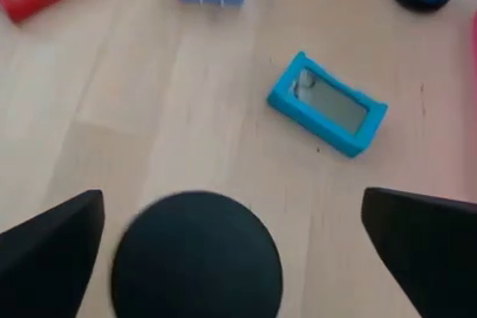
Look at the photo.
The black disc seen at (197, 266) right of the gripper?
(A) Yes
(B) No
B
